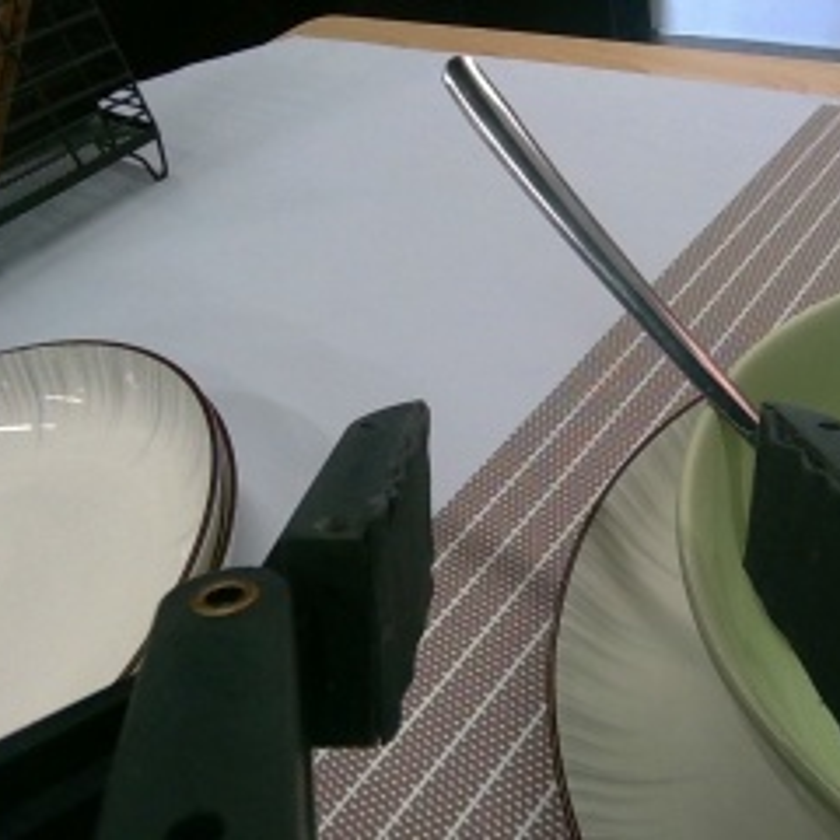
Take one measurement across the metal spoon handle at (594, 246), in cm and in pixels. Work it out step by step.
Actual size: about 8.4 cm
Opposite edges: (448, 61), (737, 426)
Size in the image = sqrt((737 - 448)^2 + (426 - 61)^2) = 466 px
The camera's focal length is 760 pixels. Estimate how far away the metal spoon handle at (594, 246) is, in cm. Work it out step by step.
Depth = focal length * actual size / size in the image = 760 * 8.4 / 466 = 13.7 cm
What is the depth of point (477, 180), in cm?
36.6
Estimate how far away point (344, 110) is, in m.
0.46
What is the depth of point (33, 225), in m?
0.42
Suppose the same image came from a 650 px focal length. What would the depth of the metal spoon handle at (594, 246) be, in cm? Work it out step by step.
Depth = focal length * actual size / size in the image = 650 * 8.4 / 466 = 11.7 cm
